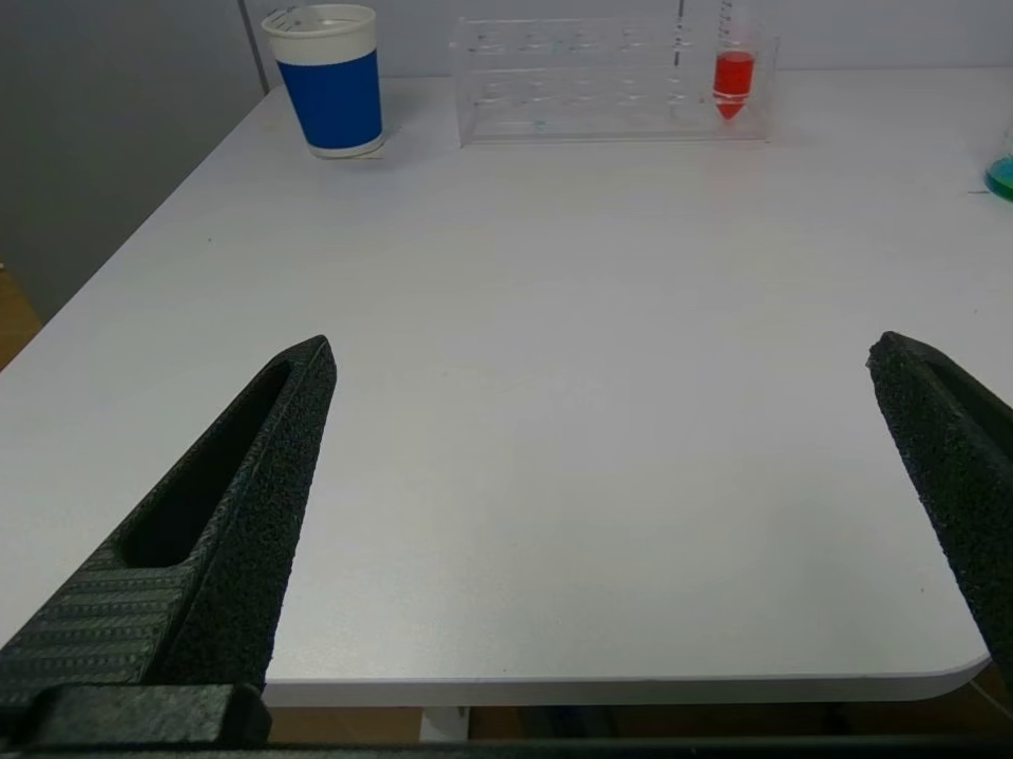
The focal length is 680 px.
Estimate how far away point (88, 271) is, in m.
0.903
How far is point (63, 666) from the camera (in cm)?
6.3
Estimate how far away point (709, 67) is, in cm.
53.0
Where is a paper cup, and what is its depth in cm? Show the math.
Position in the image: (325, 56)
Edge pixels: (284, 84), (378, 78)
Size in the image = sqrt((378 - 284)^2 + (84 - 78)^2) = 94 px
True size ≈ 6.6 cm
Distance from the camera = focal length * true size / size in the image = 680 * 6.6 / 94 = 47.7 cm
